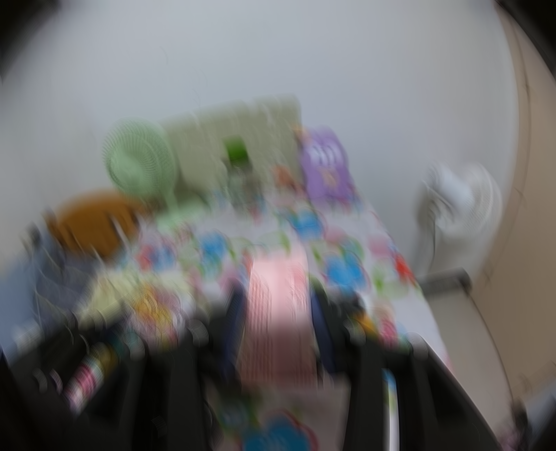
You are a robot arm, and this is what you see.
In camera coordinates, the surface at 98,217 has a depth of 72.8 centimeters.
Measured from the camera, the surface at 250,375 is 9.5 centimeters away.
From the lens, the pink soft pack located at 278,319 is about 11.3 centimeters away.
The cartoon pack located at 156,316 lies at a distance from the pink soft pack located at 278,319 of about 7.3 centimeters.
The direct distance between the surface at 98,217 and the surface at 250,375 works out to 103.7 centimeters.
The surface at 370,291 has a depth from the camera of 31.9 centimeters.
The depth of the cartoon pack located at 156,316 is 10.7 centimeters.
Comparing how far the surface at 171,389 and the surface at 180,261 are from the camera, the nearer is the surface at 171,389.
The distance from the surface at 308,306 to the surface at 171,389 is 8.6 centimeters.
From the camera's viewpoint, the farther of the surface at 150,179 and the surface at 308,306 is the surface at 150,179.
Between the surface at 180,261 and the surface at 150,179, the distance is 22.2 centimeters.
